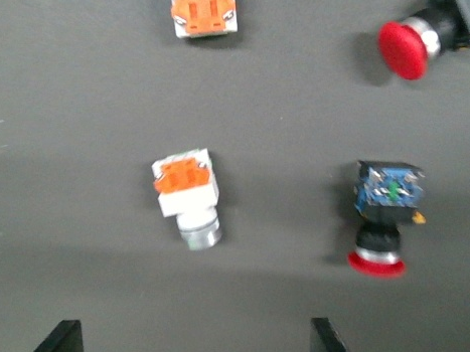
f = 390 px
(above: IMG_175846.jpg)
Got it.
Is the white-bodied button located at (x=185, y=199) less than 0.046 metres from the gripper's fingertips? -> no
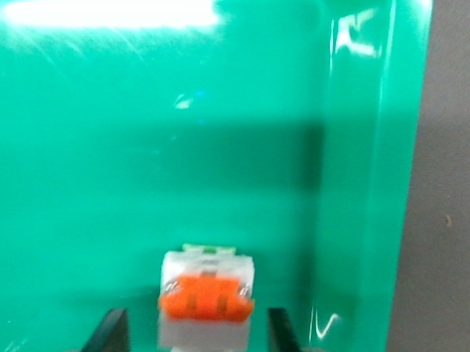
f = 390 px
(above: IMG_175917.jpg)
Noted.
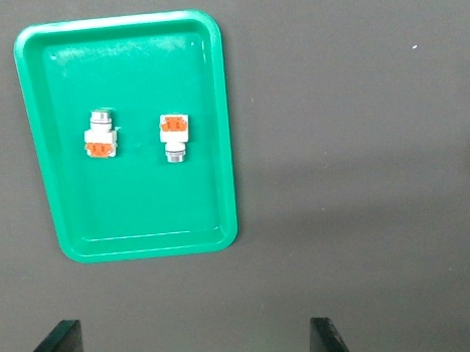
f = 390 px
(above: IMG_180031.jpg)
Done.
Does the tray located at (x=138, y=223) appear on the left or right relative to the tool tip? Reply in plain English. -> Easy: left.
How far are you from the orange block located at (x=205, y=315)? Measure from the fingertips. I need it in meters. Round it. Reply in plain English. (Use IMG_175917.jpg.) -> 0.02 metres in a straight line.
